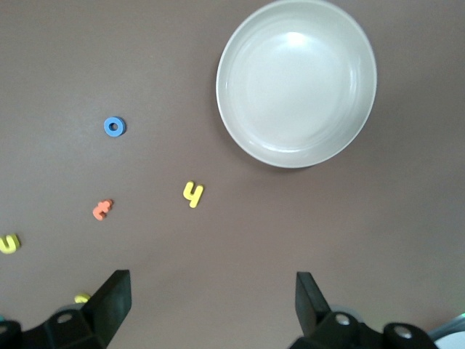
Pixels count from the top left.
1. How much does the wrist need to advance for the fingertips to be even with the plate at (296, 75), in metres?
About 0.214 metres
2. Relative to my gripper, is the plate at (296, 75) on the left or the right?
Right
